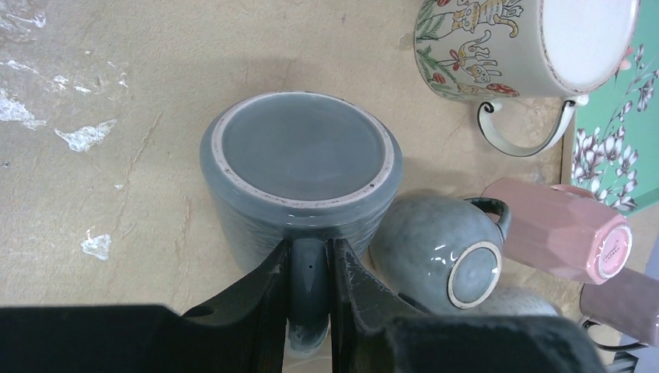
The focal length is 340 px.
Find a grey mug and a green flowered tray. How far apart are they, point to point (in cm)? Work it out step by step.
Grey mug: at (301, 155), depth ~ 16.2 cm
Green flowered tray: at (609, 166), depth ~ 43.4 cm
Gap in the image plane ~ 37.8 cm
Depth gap = 43.4 - 16.2 = 27.2 cm
Distance = sqrt(gap in the image plane**2 + depth gap**2) = sqrt(37.8**2 + 27.2**2) = 46.6 cm
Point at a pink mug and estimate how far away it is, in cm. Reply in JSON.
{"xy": [568, 240], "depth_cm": 27.3}
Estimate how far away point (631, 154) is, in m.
0.451
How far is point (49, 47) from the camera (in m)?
0.183
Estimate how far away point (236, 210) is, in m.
0.138
